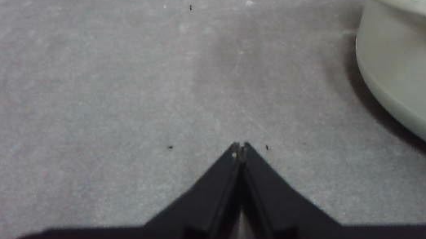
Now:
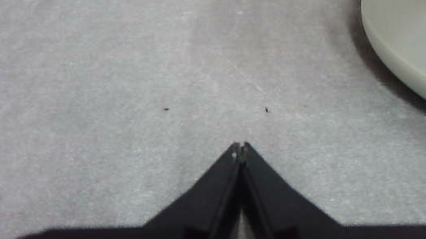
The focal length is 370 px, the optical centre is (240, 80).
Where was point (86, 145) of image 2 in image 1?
[93, 183]
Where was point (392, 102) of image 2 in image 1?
[388, 140]
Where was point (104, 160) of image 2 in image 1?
[110, 197]
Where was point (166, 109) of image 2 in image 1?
[171, 147]
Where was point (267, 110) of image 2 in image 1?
[267, 148]
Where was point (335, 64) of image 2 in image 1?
[332, 102]
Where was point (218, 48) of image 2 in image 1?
[220, 87]
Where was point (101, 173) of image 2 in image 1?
[107, 210]
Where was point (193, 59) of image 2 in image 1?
[197, 98]
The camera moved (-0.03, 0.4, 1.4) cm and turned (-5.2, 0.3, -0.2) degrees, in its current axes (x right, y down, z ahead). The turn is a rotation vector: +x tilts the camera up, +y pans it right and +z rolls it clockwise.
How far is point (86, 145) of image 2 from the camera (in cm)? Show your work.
Match in image 1: (93, 183)
Lens distortion: small
Corrected for the turn = (93, 183) rotated by (5.2, -0.3, 0.2) degrees = (94, 147)
Parallax in x = 94 - 86 = 8 px, too small to triangulate
Depth: about 24.1 cm
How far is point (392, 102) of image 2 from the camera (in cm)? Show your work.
Match in image 1: (388, 140)
Lens distortion: small
Corrected for the turn = (388, 140) rotated by (5.2, -0.3, 0.2) degrees = (384, 106)
Parallax in x = 384 - 392 = -8 px, too small to triangulate
Depth: about 27.3 cm
